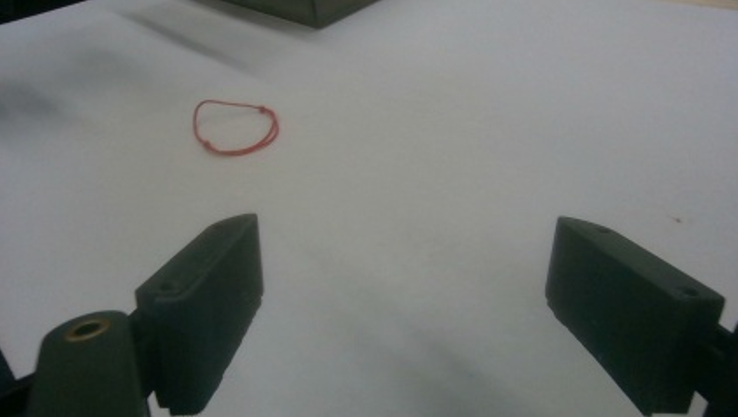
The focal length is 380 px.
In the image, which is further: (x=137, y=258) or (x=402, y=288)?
(x=137, y=258)

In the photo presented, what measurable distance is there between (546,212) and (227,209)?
167 millimetres

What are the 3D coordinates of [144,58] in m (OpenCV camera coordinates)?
(-0.204, -0.137, 0.344)

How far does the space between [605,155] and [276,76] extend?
9.44 inches

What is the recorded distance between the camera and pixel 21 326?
0.545 ft

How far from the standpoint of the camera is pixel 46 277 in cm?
18.3

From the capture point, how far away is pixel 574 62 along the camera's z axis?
29.1 cm

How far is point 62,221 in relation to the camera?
8.20 inches

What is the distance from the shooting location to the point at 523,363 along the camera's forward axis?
0.142 meters

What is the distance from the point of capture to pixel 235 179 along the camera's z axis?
0.223 meters

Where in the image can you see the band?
(237, 128)

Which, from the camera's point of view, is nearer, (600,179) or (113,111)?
(600,179)

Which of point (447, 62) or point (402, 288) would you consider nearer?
point (402, 288)

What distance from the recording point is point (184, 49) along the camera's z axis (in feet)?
1.150

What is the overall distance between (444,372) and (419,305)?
0.093 ft

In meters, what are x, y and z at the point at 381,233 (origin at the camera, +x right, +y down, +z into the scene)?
(0.006, 0.013, 0.188)

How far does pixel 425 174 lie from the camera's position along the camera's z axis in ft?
0.708

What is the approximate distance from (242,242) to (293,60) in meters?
0.275
